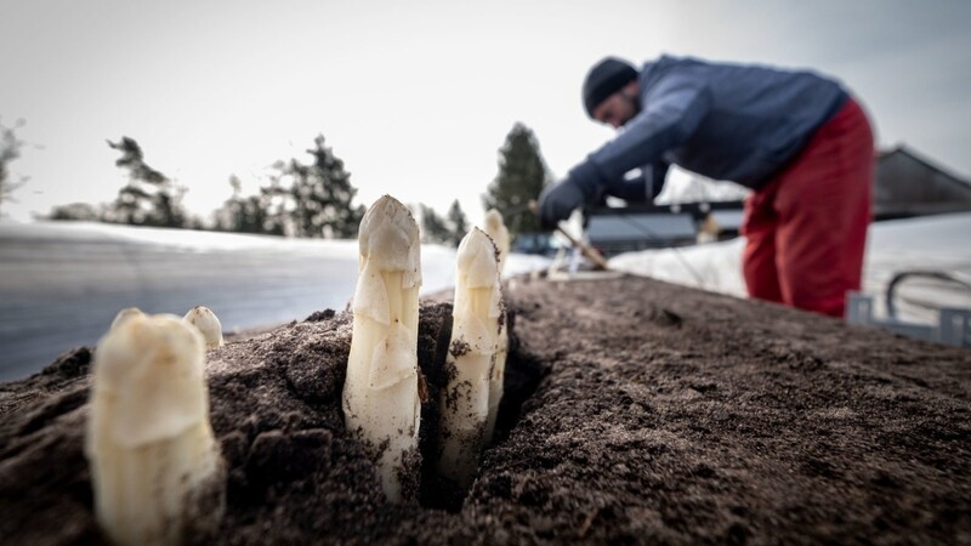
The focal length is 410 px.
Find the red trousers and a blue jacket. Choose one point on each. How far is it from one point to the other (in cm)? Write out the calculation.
Red trousers: pixel (815, 220), depth: about 130.8 cm
Blue jacket: pixel (709, 126), depth: about 138.5 cm
Offset across the image: about 43.9 cm
Depth offset = 138.5 - 130.8 = 7.7 cm
Total distance = sqrt(offset across the image^2 + depth offset^2) = sqrt(43.9^2 + 7.7^2) = 44.6 cm
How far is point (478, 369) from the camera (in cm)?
55.1
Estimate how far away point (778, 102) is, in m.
1.335
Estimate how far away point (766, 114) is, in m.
1.333
